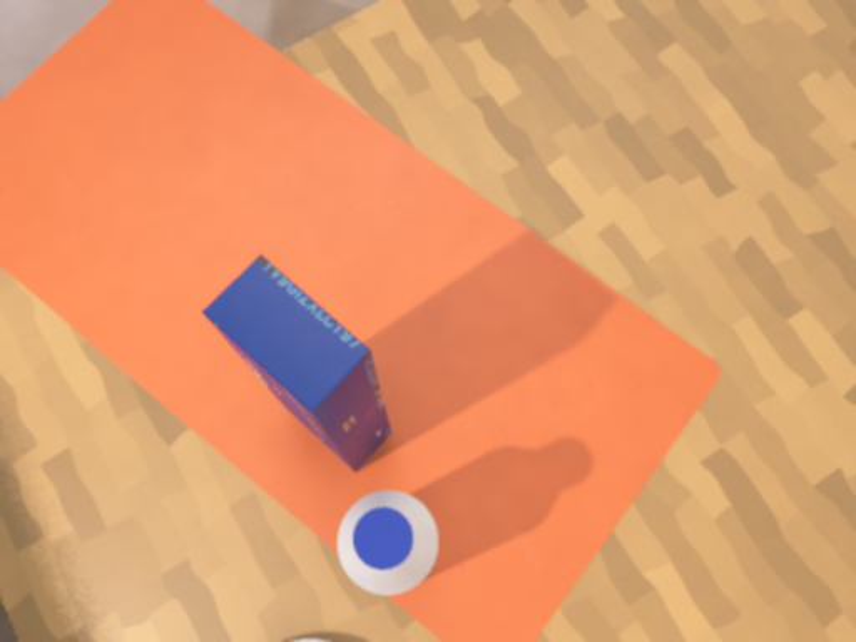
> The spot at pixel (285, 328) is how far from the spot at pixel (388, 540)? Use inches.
roughly 4.6 inches
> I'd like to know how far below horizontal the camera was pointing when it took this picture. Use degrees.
roughly 73 deg
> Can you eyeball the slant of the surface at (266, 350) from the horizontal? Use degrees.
roughly 0 deg
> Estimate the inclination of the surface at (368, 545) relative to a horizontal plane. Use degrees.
roughly 0 deg
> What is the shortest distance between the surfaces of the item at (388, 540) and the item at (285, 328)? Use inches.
roughly 1.2 inches
